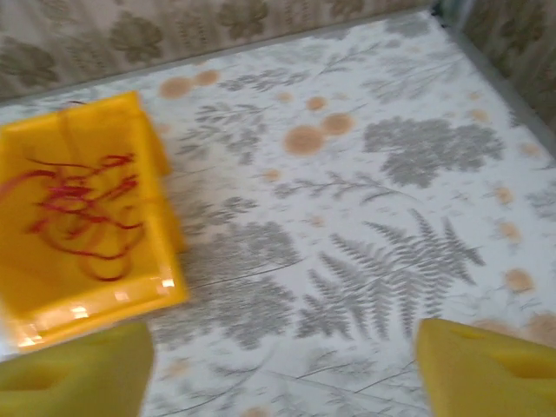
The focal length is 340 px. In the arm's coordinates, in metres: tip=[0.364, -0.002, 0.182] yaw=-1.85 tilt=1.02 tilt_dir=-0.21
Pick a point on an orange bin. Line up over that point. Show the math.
Orange bin: at (45, 317)
Where the gripper would land: (308, 391)
Error right in the picture ≈ -0.175 m
Error up in the picture ≈ 0.044 m
Picture right, in the arm's axes = (cos(yaw), sin(yaw)) = (cos(-1.85), sin(-1.85)) = (-0.276, -0.961)
Picture up, in the arm's axes = (-sin(yaw), cos(yaw)) = (0.961, -0.276)
Move = error right × picture right + error up × picture up = -0.175 × (-0.276, -0.961) + 0.044 × (0.961, -0.276) = (0.091, 0.156) m
Goal = tip + move = (0.364, -0.002) + (0.091, 0.156) = (0.455, 0.154) m
Length of the move = √(0.091² + 0.156²) = 0.181 m
Already lined up (within 0.02 m)? 0.181 ≥ 0.02, so no
